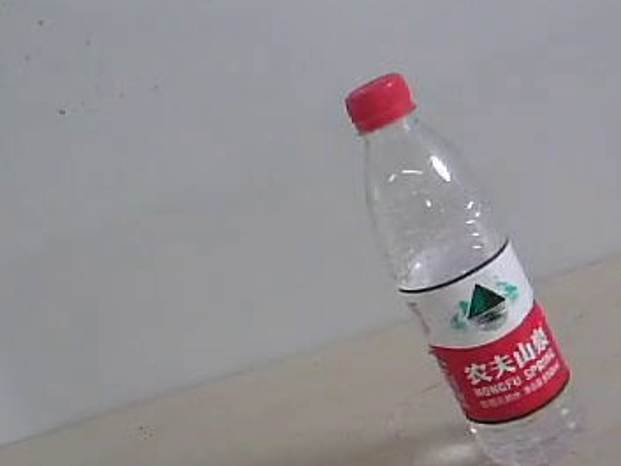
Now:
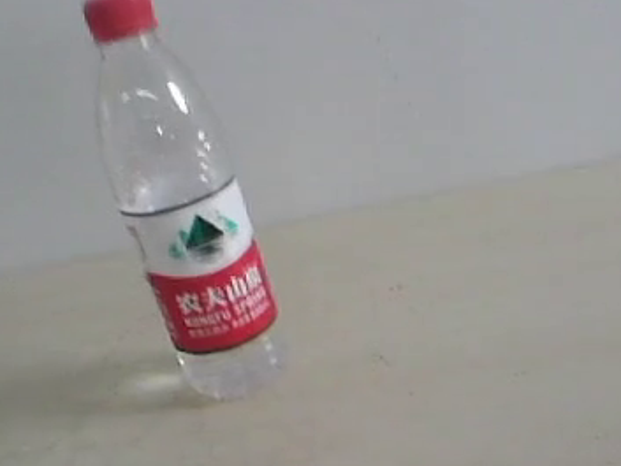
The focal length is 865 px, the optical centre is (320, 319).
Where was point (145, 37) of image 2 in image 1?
[405, 120]
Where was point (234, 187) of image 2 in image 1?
[509, 250]
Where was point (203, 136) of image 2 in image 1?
[471, 204]
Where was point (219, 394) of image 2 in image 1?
[518, 463]
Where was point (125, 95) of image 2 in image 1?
[392, 177]
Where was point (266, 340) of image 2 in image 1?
[561, 403]
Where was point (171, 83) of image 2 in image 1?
[434, 157]
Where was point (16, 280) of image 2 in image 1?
[305, 363]
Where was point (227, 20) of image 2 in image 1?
[479, 84]
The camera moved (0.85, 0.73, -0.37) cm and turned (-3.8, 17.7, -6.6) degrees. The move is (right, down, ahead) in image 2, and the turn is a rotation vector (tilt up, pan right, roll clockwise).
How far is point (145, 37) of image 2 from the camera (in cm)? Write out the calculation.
Same point in image 1: (405, 120)
Lens distortion: small
Corrected for the turn = (405, 120) rotated by (3.8, -17.7, 6.6) degrees = (161, 51)
Shift in x = 161 - 145 = 16 px
Pixels from centre = 161 - 320 = -159 px
Depth = (focal length · move right - pixels from centre · move ahead) / shift = (865 · 0.85 - (-159) · (-0.37)) / 16 = (735.25 - 58.83) / 16 = 676.42 / 16 = 42.3 cm
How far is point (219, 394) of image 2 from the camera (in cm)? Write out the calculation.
Same point in image 1: (518, 463)
Lens distortion: small
Corrected for the turn = (518, 463) rotated by (3.8, -17.7, 6.6) degrees = (233, 408)
Shift in x = 233 - 219 = 14 px
Pixels from centre = 233 - 320 = -87 px
Depth = (focal length · move right - pixels from centre · move ahead) / shift = (865 · 0.85 - (-87) · (-0.37)) / 14 = (735.25 - 32.19) / 14 = 703.06 / 14 = 50.2 cm
